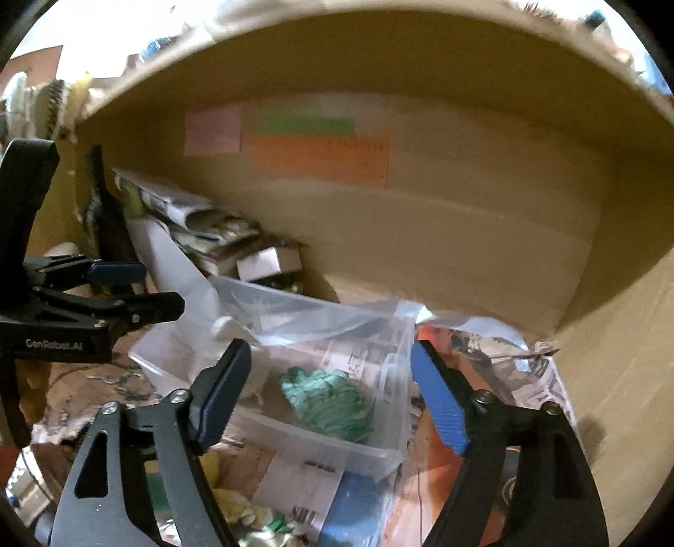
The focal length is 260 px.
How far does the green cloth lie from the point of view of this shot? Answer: 21.3cm
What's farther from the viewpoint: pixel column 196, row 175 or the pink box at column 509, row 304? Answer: can't see any pink box
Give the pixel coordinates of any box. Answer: column 320, row 438
